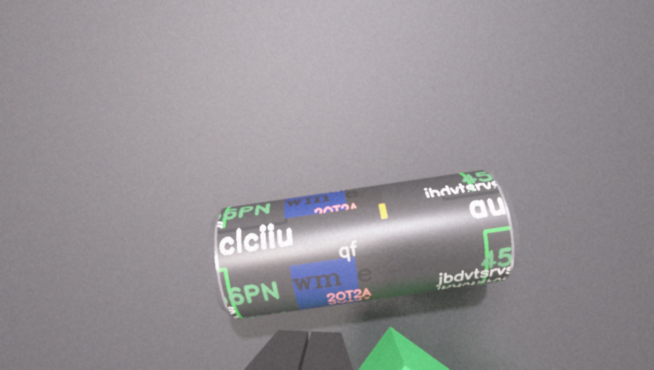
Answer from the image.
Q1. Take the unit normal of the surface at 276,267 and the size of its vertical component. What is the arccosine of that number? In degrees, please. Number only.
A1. 1

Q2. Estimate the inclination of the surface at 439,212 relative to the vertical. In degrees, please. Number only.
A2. 62

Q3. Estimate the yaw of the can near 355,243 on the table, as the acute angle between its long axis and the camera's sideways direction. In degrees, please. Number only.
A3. 8

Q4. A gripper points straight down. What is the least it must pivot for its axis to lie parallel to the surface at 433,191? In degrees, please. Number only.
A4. 38

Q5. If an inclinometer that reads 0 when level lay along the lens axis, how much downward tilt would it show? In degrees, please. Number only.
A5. 89

